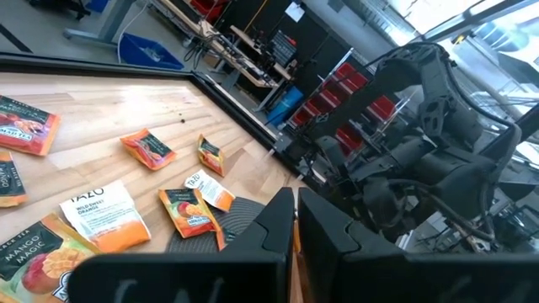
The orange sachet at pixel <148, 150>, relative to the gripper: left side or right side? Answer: left
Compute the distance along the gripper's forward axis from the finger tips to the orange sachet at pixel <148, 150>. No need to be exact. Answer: ~0.28 m
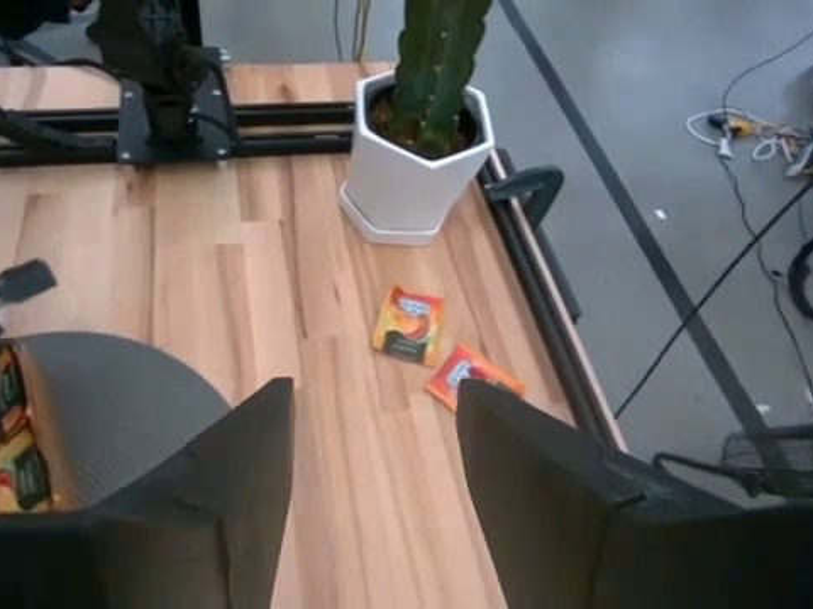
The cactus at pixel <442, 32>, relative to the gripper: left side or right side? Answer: right
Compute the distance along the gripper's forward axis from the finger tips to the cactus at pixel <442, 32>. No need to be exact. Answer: ~0.39 m
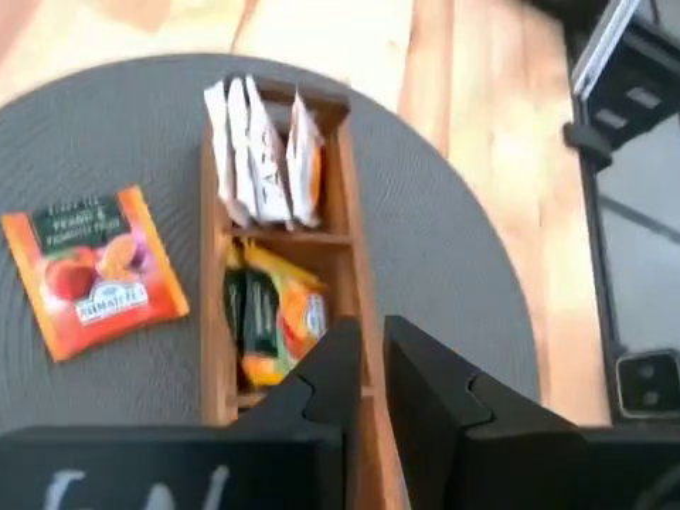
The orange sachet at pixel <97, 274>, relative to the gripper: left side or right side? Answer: left
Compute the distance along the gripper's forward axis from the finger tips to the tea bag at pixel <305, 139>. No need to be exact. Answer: ~0.14 m
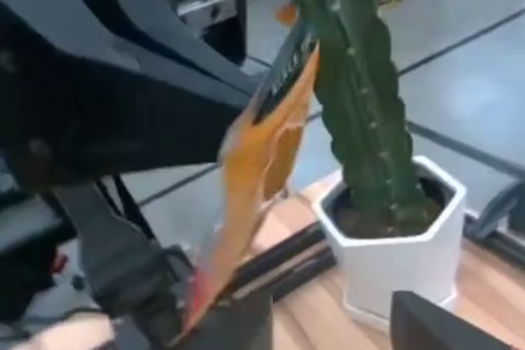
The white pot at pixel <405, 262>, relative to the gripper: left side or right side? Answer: right
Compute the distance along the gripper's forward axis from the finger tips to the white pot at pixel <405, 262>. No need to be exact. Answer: ~0.29 m
